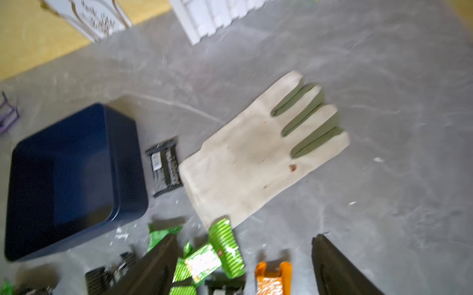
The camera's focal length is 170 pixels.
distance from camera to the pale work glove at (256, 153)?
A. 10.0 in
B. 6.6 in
A. 10.0 in
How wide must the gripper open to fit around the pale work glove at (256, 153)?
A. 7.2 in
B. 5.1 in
B. 5.1 in
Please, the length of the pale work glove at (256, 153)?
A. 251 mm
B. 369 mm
A. 251 mm
